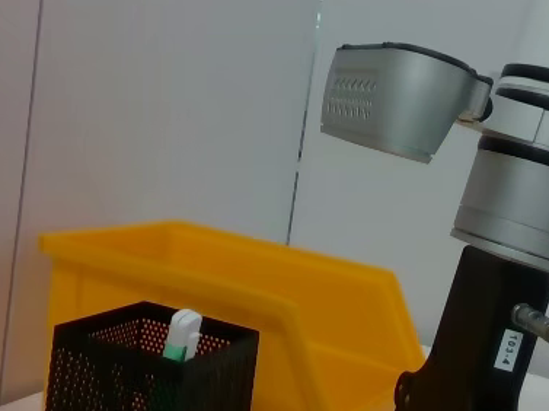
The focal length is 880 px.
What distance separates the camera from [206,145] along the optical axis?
78.2 centimetres

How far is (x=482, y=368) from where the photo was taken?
1.146 ft

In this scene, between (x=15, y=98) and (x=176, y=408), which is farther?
(x=15, y=98)

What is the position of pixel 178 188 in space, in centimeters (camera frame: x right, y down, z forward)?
(-8.2, -1.4, 75.7)

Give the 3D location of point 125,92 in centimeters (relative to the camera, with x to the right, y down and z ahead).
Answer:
(-11.2, -8.5, 66.9)

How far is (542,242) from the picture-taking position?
0.339m

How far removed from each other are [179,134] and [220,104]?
6.5 centimetres

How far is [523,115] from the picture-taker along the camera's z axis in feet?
1.122

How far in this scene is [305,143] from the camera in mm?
947

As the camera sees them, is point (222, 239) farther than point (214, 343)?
Yes

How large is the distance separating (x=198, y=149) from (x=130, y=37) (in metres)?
0.143

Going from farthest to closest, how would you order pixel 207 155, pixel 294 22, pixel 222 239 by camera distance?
1. pixel 294 22
2. pixel 207 155
3. pixel 222 239

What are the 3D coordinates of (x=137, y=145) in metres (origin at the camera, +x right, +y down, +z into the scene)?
(-0.107, -0.047, 0.694)

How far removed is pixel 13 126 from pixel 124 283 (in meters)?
0.133

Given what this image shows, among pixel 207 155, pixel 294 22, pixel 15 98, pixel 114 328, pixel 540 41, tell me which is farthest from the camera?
pixel 294 22

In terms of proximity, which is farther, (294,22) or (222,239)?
(294,22)

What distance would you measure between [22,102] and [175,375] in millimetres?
266

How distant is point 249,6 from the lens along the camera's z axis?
31.70 inches

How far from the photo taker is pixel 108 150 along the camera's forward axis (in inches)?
26.06

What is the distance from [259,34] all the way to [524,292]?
21.11 inches

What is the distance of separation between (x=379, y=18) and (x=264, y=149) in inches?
7.21

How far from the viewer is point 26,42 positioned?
57.0cm

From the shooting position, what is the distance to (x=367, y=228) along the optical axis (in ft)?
3.040
